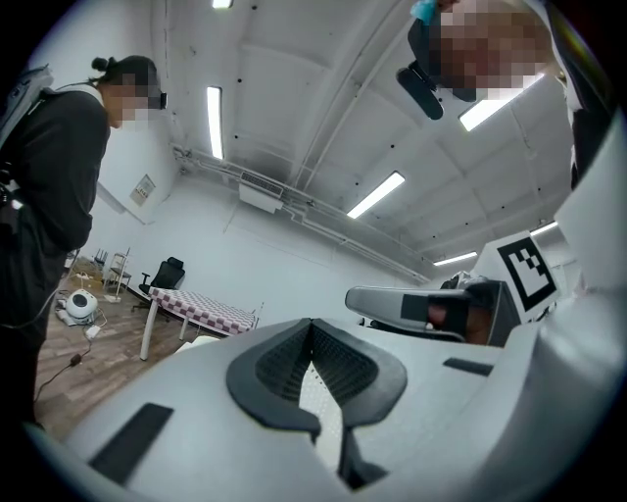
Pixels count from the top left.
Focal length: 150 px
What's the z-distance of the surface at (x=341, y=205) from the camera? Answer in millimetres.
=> The camera is 3639 millimetres from the surface at (x=341, y=205).
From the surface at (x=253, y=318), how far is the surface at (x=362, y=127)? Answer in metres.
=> I'd say 3.150 metres.
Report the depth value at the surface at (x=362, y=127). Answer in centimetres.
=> About 182.2 centimetres.
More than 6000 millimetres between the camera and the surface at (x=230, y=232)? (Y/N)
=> N.
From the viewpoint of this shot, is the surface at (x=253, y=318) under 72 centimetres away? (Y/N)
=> N.
